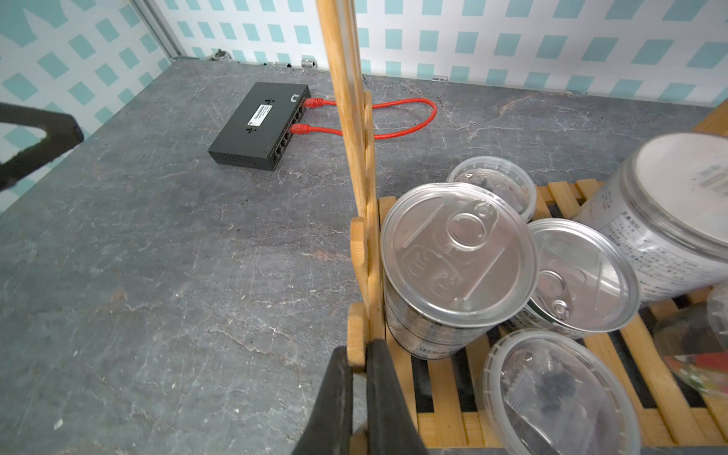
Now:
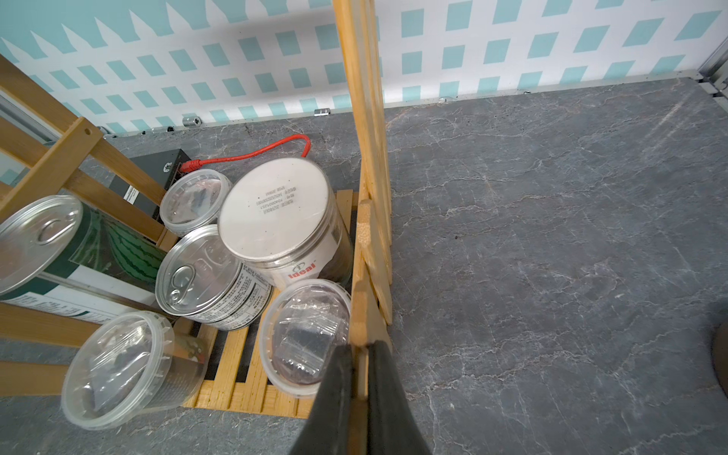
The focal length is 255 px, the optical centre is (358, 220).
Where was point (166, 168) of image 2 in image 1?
[293, 99]
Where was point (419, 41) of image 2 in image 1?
[568, 24]
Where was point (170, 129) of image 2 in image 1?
[289, 65]
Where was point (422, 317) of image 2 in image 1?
hidden
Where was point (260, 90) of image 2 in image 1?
[384, 45]
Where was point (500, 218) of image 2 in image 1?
hidden
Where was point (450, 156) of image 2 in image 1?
[578, 146]
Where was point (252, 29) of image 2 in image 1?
out of view
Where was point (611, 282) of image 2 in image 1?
out of view
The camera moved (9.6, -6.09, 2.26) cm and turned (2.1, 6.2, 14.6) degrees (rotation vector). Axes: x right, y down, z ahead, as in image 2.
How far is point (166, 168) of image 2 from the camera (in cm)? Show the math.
In image 1: (293, 99)
Lens distortion: small, but non-square pixels can throw off triangulation
Depth by eye ≈ 38.0 cm
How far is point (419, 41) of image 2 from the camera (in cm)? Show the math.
In image 1: (568, 24)
Lens distortion: small, but non-square pixels can throw off triangulation
Depth by eye ≈ 37.7 cm
